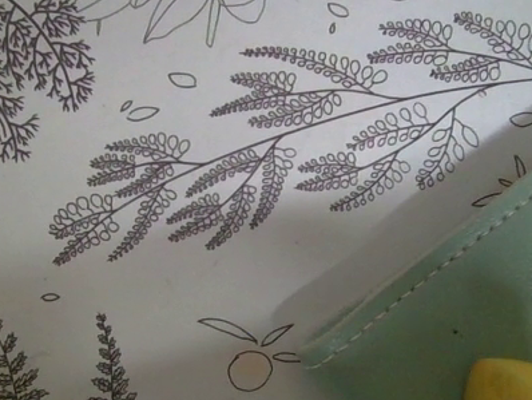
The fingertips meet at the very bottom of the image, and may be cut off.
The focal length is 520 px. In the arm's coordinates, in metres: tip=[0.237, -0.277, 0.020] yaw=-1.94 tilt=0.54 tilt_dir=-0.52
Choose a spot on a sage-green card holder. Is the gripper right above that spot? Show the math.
Sage-green card holder: pixel (516, 300)
Going straight down, the gripper lands at: (226, 374)
Gap right in the image ~ 0.052 m
Gap up in the image ~ 0.014 m
Image right, in the arm's axes = (cos(yaw), sin(yaw)) = (cos(-1.94), sin(-1.94)) = (-0.361, -0.933)
Image up, in the arm's axes = (-sin(yaw), cos(yaw)) = (0.933, -0.361)
Move = gap right * image right + gap up * image up = 0.052 * (-0.361, -0.933) + 0.014 * (0.933, -0.361) = (-0.006, -0.054) m
Goal = tip + move = (0.237, -0.277) + (-0.006, -0.054) = (0.231, -0.331) m
Distance to move = sqrt((-0.006)**2 + (-0.054)**2) = 0.054 m
Lined up (within 0.02 m)? 0.054 >= 0.02, so no
